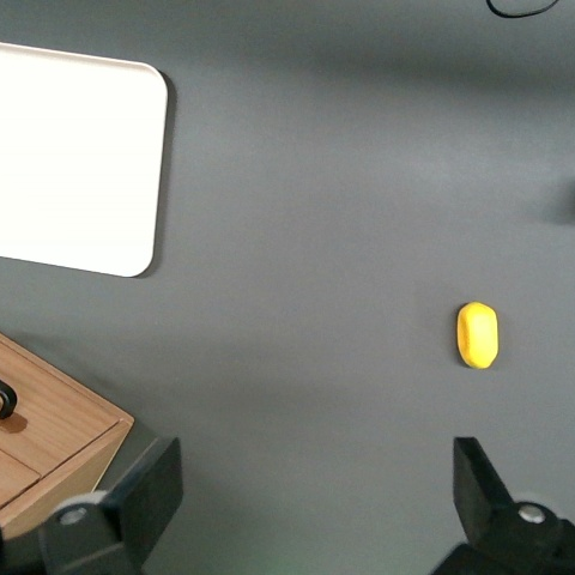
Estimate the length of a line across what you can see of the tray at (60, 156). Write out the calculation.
Real size ≈ 26.4 cm
Edges: (36, 261), (66, 52)
Size in pixels = √((66 − 36)² + (261 − 52)²) = 211 px
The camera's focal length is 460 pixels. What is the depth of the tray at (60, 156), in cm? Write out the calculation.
Distance = focal length × real size ÷ size in pixels = 460 × 26.4 ÷ 211 = 57.6 cm
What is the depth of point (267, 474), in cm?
62.7
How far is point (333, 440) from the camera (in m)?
0.616
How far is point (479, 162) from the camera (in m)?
0.557
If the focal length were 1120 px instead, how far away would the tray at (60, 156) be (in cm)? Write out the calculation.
Distance = focal length × real size ÷ size in pixels = 1120 × 26.4 ÷ 211 = 140.1 cm
